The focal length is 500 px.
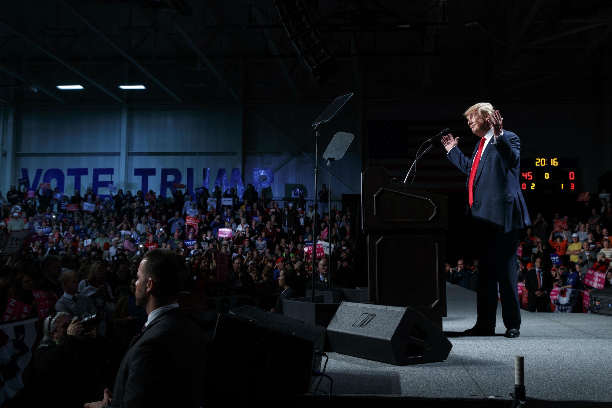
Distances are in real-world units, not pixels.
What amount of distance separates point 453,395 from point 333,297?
2223mm

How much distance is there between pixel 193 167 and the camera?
19.1 m

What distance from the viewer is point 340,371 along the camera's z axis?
2.50 meters

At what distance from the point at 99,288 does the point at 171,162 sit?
1355cm

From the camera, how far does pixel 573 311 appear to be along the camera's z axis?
8672mm

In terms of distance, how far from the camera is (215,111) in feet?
63.0

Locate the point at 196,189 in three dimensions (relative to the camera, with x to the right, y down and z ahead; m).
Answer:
(-3.89, -0.52, 17.77)

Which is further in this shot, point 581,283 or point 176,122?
point 176,122

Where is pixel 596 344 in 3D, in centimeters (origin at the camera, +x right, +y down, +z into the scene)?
(178, 86, 307)

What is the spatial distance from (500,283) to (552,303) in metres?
6.77

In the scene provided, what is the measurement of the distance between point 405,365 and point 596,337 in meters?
1.64

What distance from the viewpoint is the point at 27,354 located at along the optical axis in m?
4.75

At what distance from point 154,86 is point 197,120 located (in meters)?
2.15

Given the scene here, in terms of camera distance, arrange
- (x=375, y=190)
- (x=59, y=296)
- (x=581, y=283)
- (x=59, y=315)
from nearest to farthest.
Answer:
(x=375, y=190) → (x=59, y=315) → (x=59, y=296) → (x=581, y=283)

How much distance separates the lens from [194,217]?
14.9 metres

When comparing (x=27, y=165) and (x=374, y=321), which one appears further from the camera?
(x=27, y=165)

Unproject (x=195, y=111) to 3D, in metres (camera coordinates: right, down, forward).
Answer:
(-4.24, -3.58, 19.33)

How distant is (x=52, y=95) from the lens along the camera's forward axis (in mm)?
18656

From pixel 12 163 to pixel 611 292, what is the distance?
20.9 m

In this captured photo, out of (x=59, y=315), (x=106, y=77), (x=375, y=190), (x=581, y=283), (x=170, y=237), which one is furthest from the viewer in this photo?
(x=106, y=77)

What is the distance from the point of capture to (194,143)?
19.2 meters

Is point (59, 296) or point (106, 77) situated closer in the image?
point (59, 296)

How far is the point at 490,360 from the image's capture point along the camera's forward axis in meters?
2.63
